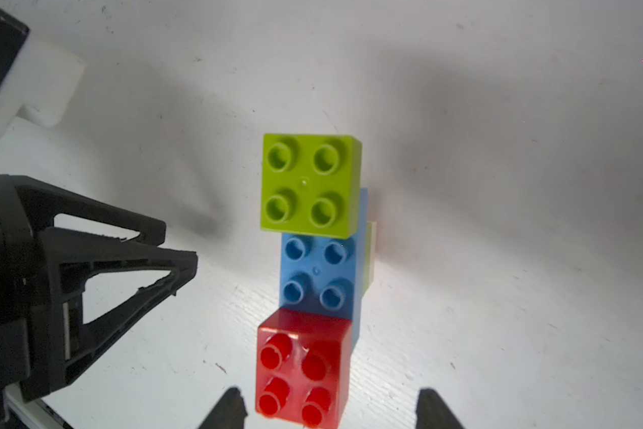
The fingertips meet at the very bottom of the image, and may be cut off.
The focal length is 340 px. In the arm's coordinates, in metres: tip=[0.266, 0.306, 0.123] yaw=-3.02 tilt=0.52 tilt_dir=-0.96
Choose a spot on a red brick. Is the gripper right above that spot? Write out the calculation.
Red brick: pixel (301, 367)
Where the gripper would land: (334, 384)
Gap right in the image ≈ -0.010 m
Gap up in the image ≈ 0.005 m
Image right, in the arm's axes = (cos(yaw), sin(yaw)) = (cos(-3.02), sin(-3.02)) = (-0.993, -0.121)
Image up, in the arm's axes = (-sin(yaw), cos(yaw)) = (0.121, -0.993)
Move = gap right * image right + gap up * image up = -0.010 * (-0.993, -0.121) + 0.005 * (0.121, -0.993) = (0.011, -0.004) m
Target = tip + move = (0.266, 0.306) + (0.011, -0.004) = (0.277, 0.302) m
Length of the move = sqrt(0.011^2 + (-0.004)^2) = 0.012 m
Lined up (within 0.02 m)? 0.012 < 0.02, so yes
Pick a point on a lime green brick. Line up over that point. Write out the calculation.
Lime green brick: pixel (312, 183)
Where the gripper would land: (334, 384)
Gap right in the image ≈ -0.006 m
Gap up in the image ≈ 0.060 m
Image right, in the arm's axes = (cos(yaw), sin(yaw)) = (cos(-3.02), sin(-3.02)) = (-0.993, -0.121)
Image up, in the arm's axes = (-sin(yaw), cos(yaw)) = (0.121, -0.993)
Move = gap right * image right + gap up * image up = -0.006 * (-0.993, -0.121) + 0.060 * (0.121, -0.993) = (0.013, -0.059) m
Target = tip + move = (0.266, 0.306) + (0.013, -0.059) = (0.279, 0.247) m
Length of the move = sqrt(0.013^2 + (-0.059)^2) = 0.060 m
Lined up to begin with (within 0.02 m)? 0.060 >= 0.02, so no
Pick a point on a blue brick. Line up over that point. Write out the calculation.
Blue brick: pixel (320, 276)
Where the gripper would land: (334, 384)
Gap right in the image ≈ -0.007 m
Gap up in the image ≈ 0.030 m
Image right, in the arm's axes = (cos(yaw), sin(yaw)) = (cos(-3.02), sin(-3.02)) = (-0.993, -0.121)
Image up, in the arm's axes = (-sin(yaw), cos(yaw)) = (0.121, -0.993)
Move = gap right * image right + gap up * image up = -0.007 * (-0.993, -0.121) + 0.030 * (0.121, -0.993) = (0.011, -0.029) m
Target = tip + move = (0.266, 0.306) + (0.011, -0.029) = (0.277, 0.277) m
Length of the move = sqrt(0.011^2 + (-0.029)^2) = 0.031 m
Lined up to begin with (within 0.02 m)? 0.031 >= 0.02, so no
